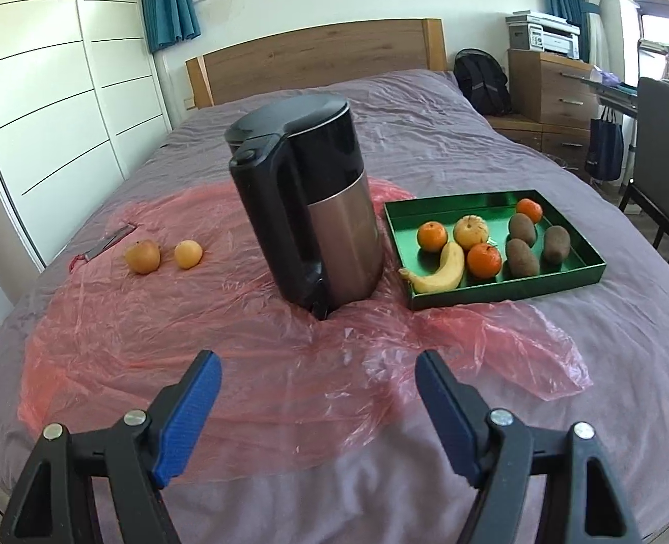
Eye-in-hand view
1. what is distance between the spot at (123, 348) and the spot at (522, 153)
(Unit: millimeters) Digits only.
1019
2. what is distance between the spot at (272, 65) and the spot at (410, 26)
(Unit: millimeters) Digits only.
852
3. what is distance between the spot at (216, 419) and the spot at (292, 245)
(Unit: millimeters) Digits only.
183
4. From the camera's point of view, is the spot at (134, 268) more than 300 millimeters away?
Yes.
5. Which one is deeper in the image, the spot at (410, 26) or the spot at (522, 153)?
spot at (410, 26)
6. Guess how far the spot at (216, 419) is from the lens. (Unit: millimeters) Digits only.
263
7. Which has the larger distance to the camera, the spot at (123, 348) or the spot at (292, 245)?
spot at (123, 348)
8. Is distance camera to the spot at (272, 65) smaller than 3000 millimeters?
Yes.
